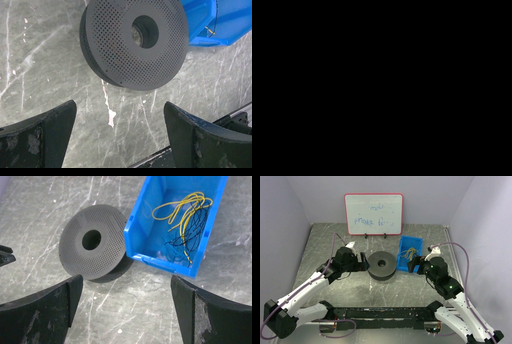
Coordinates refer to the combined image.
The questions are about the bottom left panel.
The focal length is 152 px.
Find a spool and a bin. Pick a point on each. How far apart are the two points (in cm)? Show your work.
Spool: at (92, 244), depth ≈ 41.0 cm
Bin: at (138, 228), depth ≈ 33.1 cm
Gap across the image ≈ 12.3 cm
Depth gap = 41.0 − 33.1 = 7.9 cm
Total distance = √(gap across the image² + depth gap²) = √(12.3² + 7.9²) = 14.6 cm
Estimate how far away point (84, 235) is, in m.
0.39
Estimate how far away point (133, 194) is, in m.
0.46
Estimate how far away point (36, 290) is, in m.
0.47
